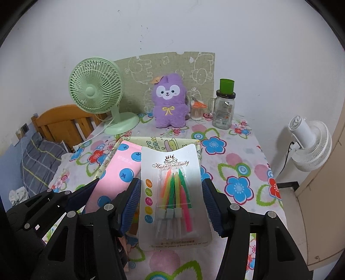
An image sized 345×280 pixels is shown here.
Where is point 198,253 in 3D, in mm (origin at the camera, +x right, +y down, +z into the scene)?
(51, 200, 189)

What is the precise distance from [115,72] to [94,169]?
319 millimetres

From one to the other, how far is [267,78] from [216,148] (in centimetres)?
42.8

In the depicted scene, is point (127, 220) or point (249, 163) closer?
point (127, 220)

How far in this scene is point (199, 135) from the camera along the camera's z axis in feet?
1.514

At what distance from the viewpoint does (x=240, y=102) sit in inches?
20.86

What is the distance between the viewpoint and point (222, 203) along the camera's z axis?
0.080m

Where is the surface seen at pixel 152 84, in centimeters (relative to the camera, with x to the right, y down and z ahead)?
(-8.3, -28.4, 54.0)

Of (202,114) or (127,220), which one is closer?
(127,220)

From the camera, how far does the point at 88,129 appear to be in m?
0.716

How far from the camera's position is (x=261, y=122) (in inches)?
22.41

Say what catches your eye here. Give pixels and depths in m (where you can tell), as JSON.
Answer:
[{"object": "purple plush", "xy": [169, 101], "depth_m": 0.468}, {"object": "white fan", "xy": [310, 146]}, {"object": "pink tube", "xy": [123, 170], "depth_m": 0.137}, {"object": "carded candle pack", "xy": [175, 189], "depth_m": 0.125}]

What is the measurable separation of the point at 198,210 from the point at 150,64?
1.859 feet

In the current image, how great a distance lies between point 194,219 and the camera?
10.5 cm

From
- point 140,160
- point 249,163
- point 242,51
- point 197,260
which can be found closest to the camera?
point 140,160

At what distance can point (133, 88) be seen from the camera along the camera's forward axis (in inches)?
22.15

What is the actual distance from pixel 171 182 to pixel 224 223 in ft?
0.237

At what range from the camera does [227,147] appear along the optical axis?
405 mm
